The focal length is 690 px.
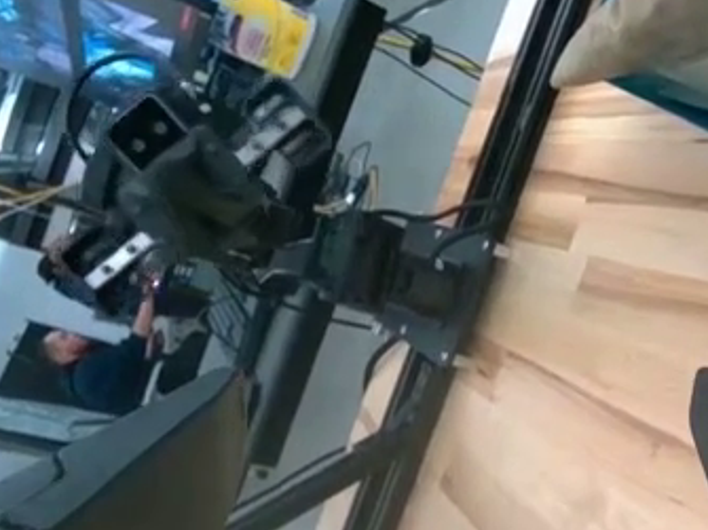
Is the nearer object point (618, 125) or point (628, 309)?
point (628, 309)

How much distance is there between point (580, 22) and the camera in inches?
24.85

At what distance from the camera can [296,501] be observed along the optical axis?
62.7cm

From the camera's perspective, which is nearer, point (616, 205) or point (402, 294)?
point (616, 205)

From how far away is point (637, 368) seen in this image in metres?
0.426

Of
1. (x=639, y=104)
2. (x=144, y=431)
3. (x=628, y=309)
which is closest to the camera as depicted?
(x=144, y=431)

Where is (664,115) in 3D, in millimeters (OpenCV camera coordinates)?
(228, -110, 483)

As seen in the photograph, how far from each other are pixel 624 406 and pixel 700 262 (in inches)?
4.05

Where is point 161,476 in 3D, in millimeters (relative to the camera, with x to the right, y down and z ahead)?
(-21, 23, 77)

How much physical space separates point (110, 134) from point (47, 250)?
3.36 inches

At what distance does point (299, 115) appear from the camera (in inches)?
17.43

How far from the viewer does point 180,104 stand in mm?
473

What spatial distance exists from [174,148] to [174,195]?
45mm

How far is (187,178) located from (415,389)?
345 millimetres

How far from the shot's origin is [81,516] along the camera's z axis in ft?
0.204

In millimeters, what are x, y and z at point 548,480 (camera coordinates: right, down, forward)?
(138, 153, 470)

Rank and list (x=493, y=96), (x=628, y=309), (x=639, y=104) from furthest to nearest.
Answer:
(x=493, y=96)
(x=639, y=104)
(x=628, y=309)

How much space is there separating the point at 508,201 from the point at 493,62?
0.719ft

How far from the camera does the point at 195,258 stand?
1.436 feet

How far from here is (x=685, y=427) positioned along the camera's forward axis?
375mm

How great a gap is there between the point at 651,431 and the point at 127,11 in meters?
0.857

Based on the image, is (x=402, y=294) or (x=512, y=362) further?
(x=402, y=294)

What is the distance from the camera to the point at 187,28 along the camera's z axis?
949mm
